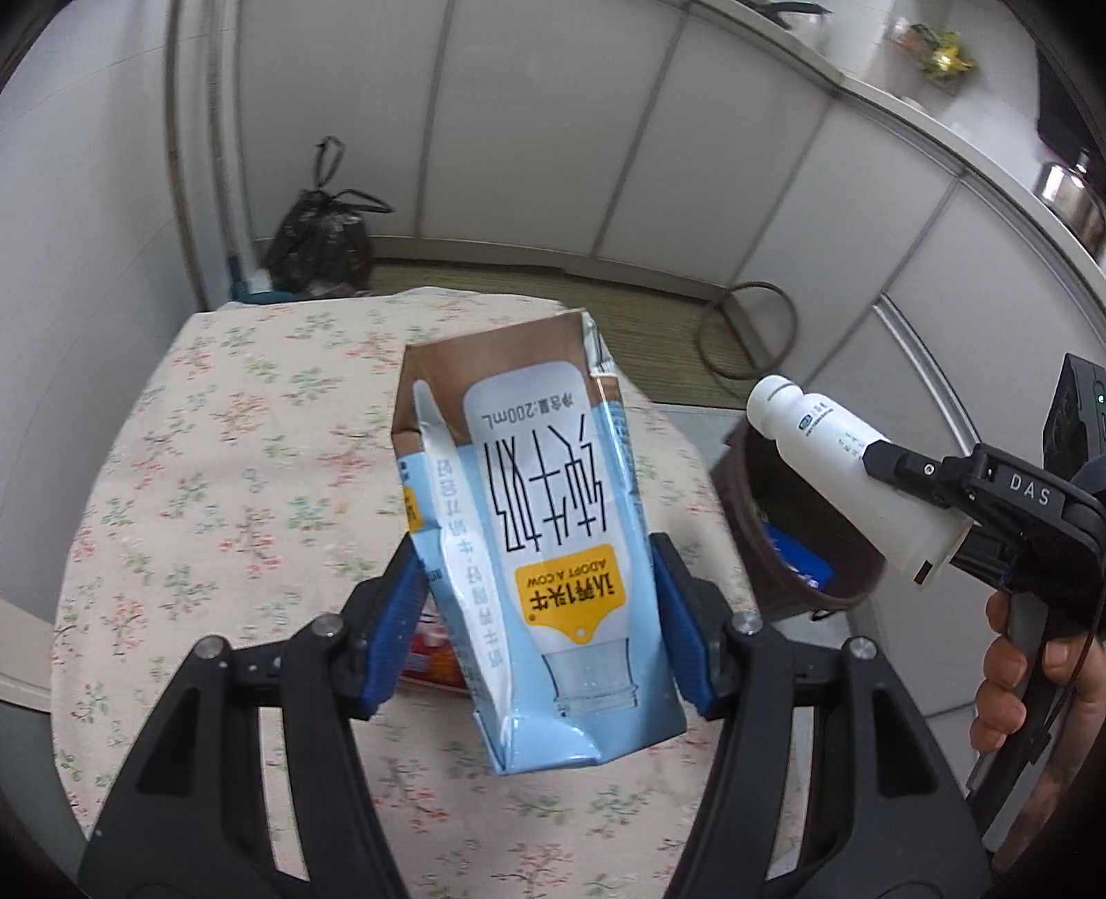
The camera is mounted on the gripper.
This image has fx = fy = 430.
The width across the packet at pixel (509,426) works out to 5 cm.
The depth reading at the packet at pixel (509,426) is 10 cm.
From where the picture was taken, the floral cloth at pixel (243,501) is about 28 cm away.
